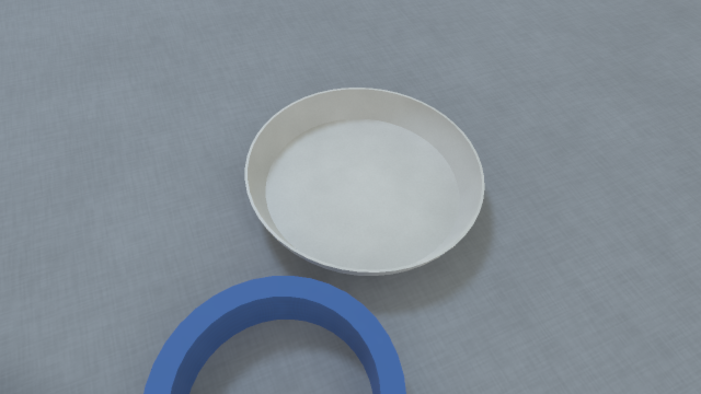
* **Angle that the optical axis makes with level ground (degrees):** 53 deg
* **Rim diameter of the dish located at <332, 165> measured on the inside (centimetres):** 12.0 cm
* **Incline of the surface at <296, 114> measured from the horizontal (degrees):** 68 deg
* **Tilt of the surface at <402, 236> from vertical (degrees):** 90 deg
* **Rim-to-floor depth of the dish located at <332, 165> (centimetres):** 1.7 cm
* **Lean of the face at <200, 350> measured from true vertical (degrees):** 0 deg
